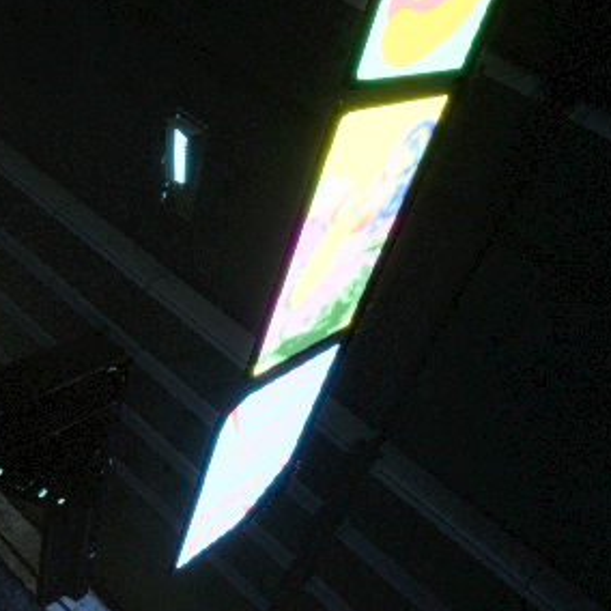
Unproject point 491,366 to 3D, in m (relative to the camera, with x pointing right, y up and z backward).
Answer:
(1.39, -0.48, -5.20)

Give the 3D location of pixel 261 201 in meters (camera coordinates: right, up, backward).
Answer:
(-0.39, 0.86, -6.09)

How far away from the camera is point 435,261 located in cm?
524

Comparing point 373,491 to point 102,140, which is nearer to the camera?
point 373,491

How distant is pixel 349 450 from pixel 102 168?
12.6 feet

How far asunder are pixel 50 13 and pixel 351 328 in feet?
14.5

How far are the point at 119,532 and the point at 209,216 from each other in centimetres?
529

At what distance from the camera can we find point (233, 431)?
464 cm

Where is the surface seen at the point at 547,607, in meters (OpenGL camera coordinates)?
(1.92, -2.41, -5.25)

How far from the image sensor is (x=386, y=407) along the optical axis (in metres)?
5.90

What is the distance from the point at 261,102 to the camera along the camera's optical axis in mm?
5806

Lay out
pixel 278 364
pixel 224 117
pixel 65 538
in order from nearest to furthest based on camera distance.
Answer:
pixel 278 364
pixel 224 117
pixel 65 538

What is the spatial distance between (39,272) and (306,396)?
4403 mm

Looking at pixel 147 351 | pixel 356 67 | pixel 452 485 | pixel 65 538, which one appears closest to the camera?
pixel 356 67

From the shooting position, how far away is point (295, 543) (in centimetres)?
682

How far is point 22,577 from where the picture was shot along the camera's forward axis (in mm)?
10037

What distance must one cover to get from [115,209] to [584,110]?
4733 mm

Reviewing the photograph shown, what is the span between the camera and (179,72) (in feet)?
20.5

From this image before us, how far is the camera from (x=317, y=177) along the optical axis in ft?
11.8

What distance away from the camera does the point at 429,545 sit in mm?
5755

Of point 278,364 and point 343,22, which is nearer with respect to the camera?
point 278,364

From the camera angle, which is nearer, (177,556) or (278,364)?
(278,364)

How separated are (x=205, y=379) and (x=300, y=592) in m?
2.51
